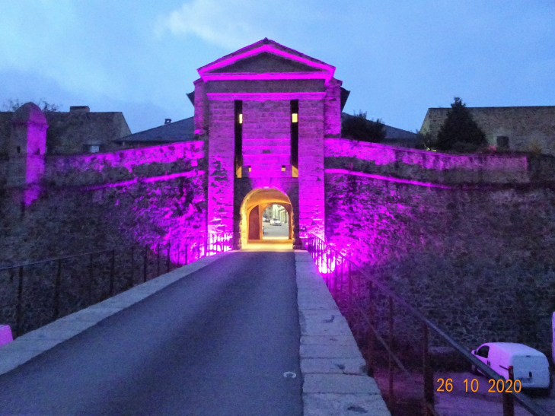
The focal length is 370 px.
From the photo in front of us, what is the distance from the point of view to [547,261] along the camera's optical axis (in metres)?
15.7

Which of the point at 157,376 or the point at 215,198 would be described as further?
the point at 215,198

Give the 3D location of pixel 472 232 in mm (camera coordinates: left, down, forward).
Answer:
(-8690, 1085, 16351)

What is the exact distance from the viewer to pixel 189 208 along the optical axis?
55.0 feet

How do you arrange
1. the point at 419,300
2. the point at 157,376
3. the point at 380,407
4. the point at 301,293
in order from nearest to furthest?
the point at 380,407 < the point at 157,376 < the point at 301,293 < the point at 419,300

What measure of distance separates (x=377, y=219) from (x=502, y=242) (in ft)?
17.9

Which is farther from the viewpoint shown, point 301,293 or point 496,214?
point 496,214

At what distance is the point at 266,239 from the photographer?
2445 cm

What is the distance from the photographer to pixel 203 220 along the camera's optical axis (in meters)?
16.7

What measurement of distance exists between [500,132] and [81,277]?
28.6m

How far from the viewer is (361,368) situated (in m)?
3.63

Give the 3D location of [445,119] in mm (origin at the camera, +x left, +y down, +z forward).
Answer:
(-11715, -6205, 25534)

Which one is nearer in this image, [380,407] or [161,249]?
[380,407]

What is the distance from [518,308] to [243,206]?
41.0ft

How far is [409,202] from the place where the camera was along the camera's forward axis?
55.2 feet

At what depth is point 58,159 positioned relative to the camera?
16.9 meters

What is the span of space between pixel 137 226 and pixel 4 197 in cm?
590

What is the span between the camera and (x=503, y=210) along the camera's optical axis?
16.6m

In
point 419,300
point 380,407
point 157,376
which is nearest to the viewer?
point 380,407

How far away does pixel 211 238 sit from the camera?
1633 centimetres

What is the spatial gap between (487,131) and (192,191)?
22574mm

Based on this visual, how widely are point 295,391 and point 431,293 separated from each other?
1405cm

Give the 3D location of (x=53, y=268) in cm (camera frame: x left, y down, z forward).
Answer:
(941, 256, 1544)
